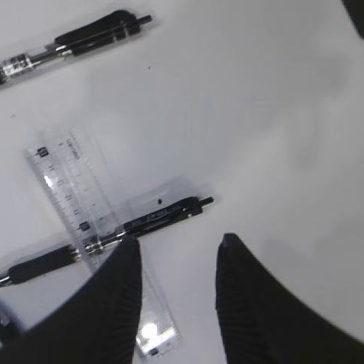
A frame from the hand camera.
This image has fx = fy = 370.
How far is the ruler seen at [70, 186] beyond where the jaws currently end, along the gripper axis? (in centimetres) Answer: 9.3
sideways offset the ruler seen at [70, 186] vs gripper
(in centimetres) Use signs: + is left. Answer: 6.0
